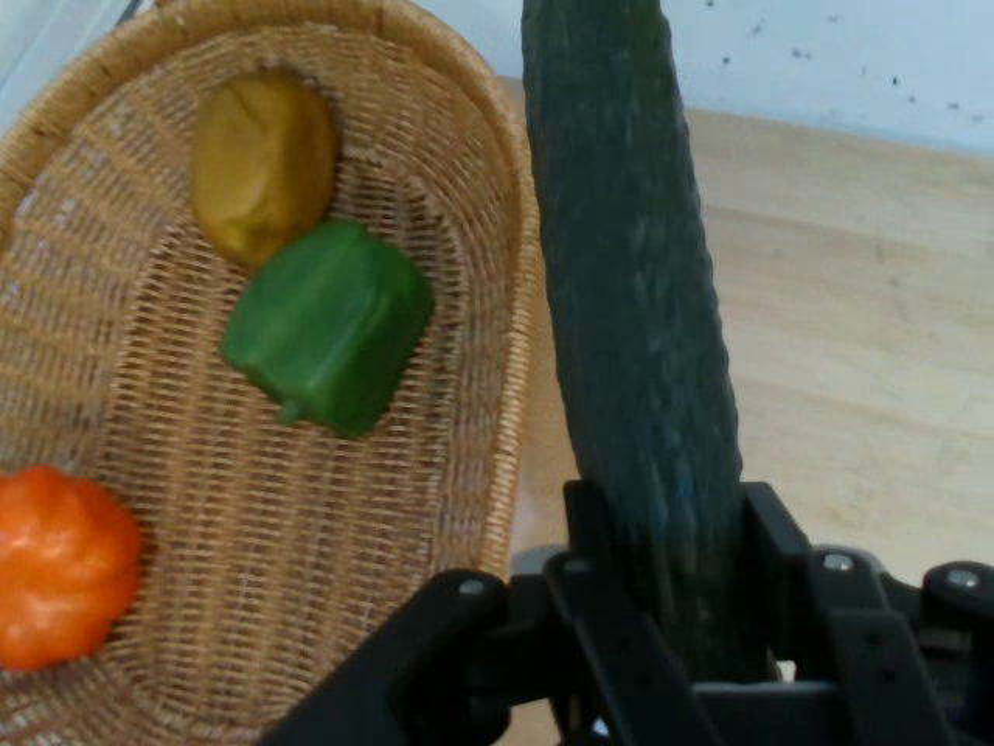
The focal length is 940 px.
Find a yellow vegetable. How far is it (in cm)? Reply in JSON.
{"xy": [264, 165], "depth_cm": 39.8}
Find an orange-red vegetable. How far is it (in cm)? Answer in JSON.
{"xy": [58, 564], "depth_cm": 37.0}
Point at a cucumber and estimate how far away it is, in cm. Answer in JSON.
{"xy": [629, 311], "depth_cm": 16.6}
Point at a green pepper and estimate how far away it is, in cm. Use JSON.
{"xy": [330, 324], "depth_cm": 36.4}
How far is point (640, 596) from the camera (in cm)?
15.6
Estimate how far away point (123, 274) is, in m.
0.462
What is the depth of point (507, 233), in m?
0.403
